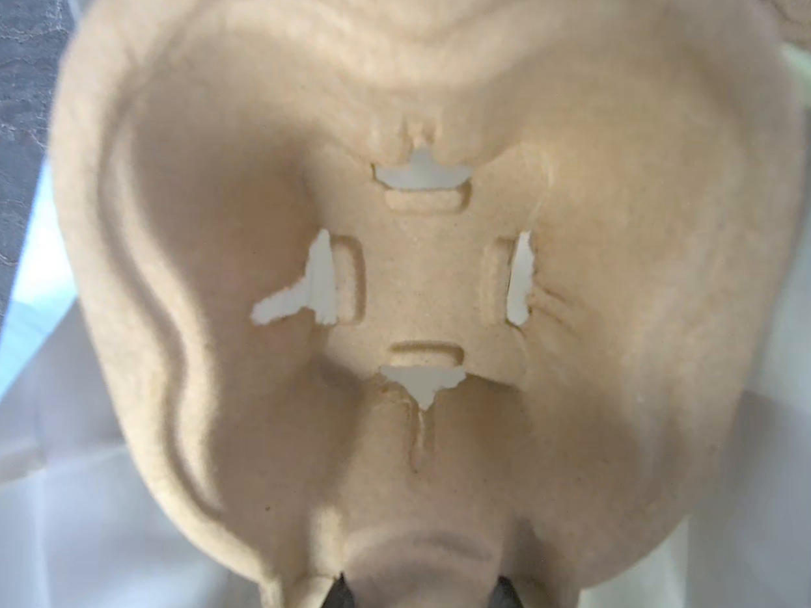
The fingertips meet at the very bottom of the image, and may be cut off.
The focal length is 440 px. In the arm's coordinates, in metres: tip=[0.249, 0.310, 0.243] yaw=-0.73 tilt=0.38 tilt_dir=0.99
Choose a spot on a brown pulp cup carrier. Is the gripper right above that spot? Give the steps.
Brown pulp cup carrier: pixel (608, 99)
Spot straight below the gripper: (412, 604)
Offset right in the picture ≈ 0.029 m
Offset up in the picture ≈ 0.086 m
Picture right, in the arm's axes = (cos(yaw), sin(yaw)) = (cos(-0.73), sin(-0.73)) = (0.745, -0.667)
Picture up, in the arm's axes = (-sin(yaw), cos(yaw)) = (0.667, 0.745)
Move = offset right × picture right + offset up × picture up = 0.029 × (0.745, -0.667) + 0.086 × (0.667, 0.745) = (0.079, 0.045) m
Goal = tip + move = (0.249, 0.310) + (0.079, 0.045) = (0.328, 0.355) m
Distance to move = √(0.079² + 0.045²) = 0.091 m
Lined up (within 0.02 m)? 0.091 ≥ 0.02, so no
